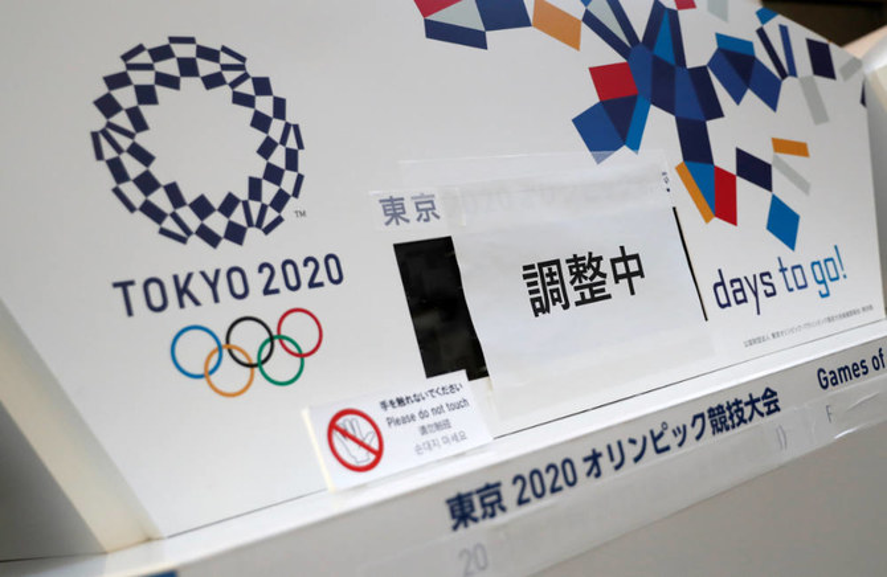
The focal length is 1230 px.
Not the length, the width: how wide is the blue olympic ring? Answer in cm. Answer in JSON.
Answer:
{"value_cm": 6}
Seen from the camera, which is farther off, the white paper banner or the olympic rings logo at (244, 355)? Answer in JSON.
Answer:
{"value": "white paper banner"}
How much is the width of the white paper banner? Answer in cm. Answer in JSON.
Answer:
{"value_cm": 32}
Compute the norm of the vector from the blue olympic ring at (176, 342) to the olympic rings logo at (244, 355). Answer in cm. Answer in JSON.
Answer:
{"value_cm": 8}
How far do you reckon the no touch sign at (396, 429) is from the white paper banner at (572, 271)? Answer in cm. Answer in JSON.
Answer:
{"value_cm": 42}
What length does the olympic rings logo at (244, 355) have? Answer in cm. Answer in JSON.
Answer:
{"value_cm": 18}
